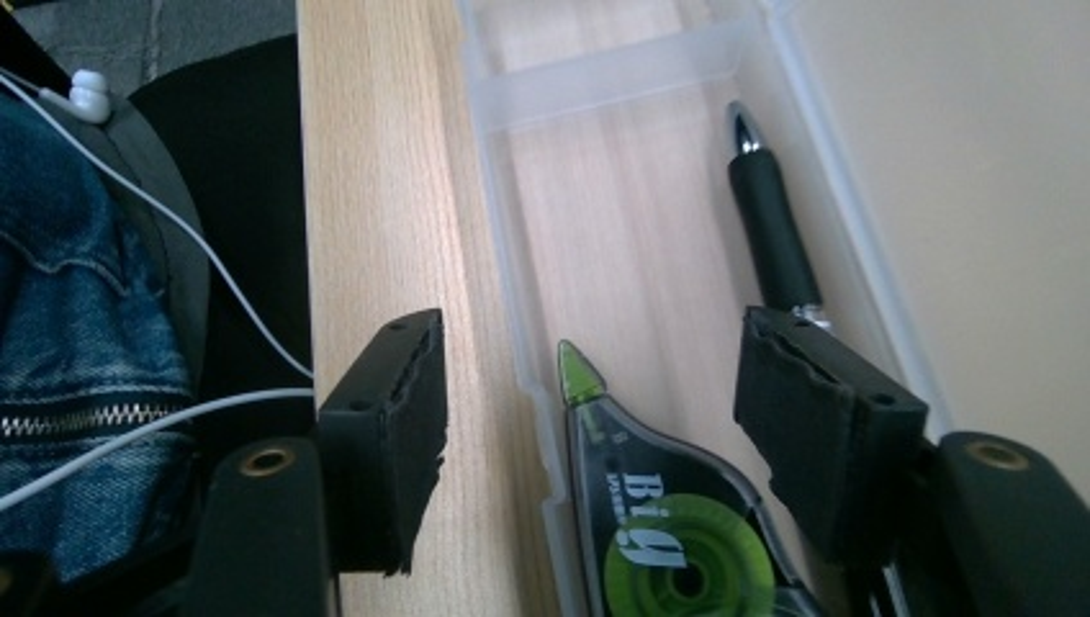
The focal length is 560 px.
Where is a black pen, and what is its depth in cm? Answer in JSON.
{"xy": [775, 232], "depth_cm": 12.3}
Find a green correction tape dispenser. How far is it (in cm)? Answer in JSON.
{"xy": [661, 546], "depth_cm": 10.4}
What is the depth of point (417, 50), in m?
0.161
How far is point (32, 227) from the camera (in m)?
0.183
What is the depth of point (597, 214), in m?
0.141
